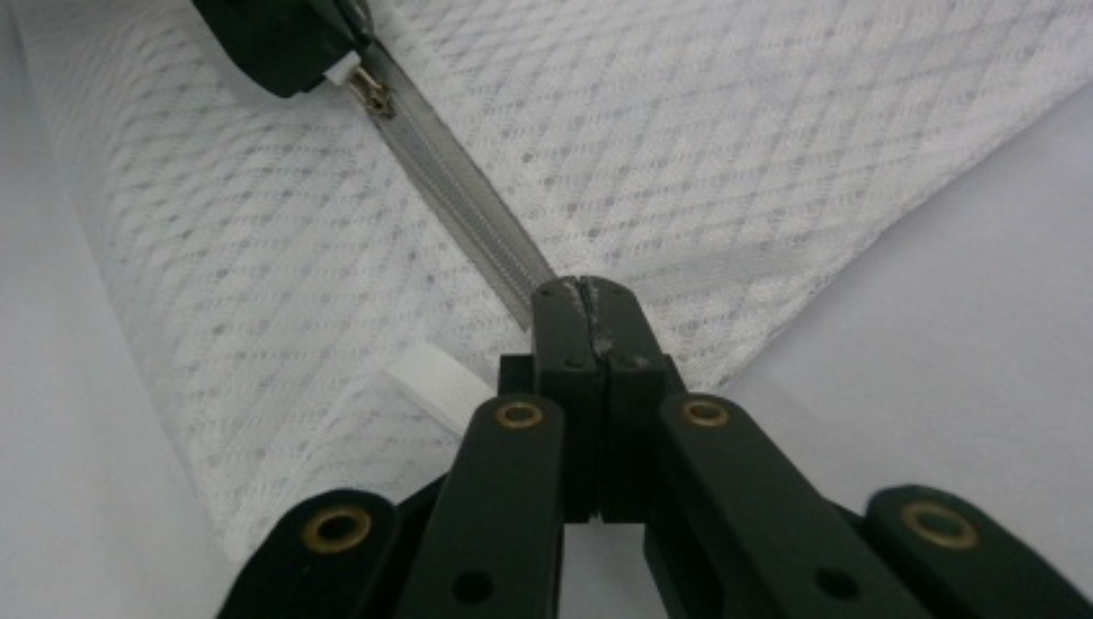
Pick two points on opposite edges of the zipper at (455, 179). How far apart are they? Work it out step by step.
Physical size: about 1.3 cm
Edges: (428, 200), (475, 165)
Apparent size = sqrt((475 - 428)^2 + (200 - 165)^2) = 59 px
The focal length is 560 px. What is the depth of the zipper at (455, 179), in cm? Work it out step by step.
Depth = focal length * physical size / apparent size = 560 * 1.3 / 59 = 12.3 cm
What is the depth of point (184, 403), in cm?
11.4
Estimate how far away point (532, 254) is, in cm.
10.5
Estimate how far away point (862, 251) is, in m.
0.111
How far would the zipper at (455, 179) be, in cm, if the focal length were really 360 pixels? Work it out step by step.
Depth = focal length * physical size / apparent size = 360 * 1.3 / 59 = 7.9 cm
